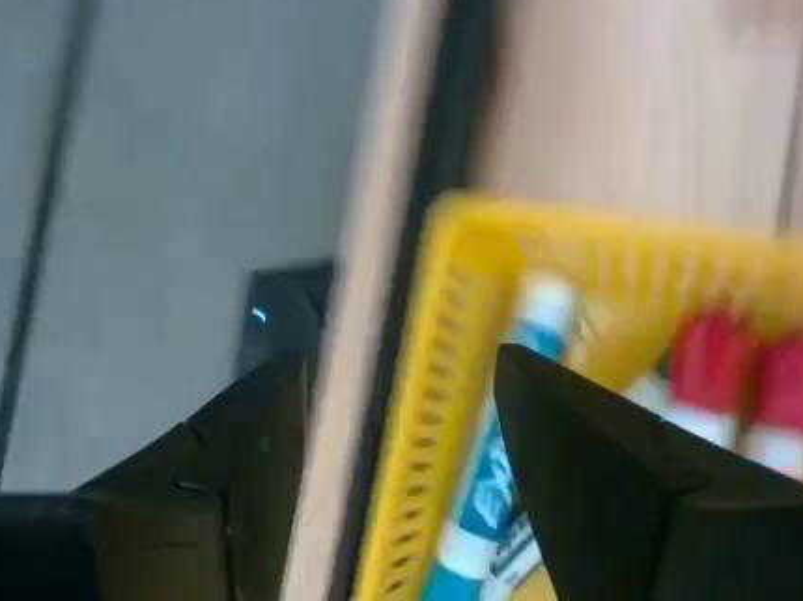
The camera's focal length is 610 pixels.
Direction check: does moving the blue-and-white marker @ column 490, row 486 to the yellow basket @ column 628, row 284 mean going left or right in the image?
Answer:
right
On screen, relative to the blue-and-white marker @ column 490, row 486, is the yellow basket @ column 628, row 284 up or down?
Answer:
up
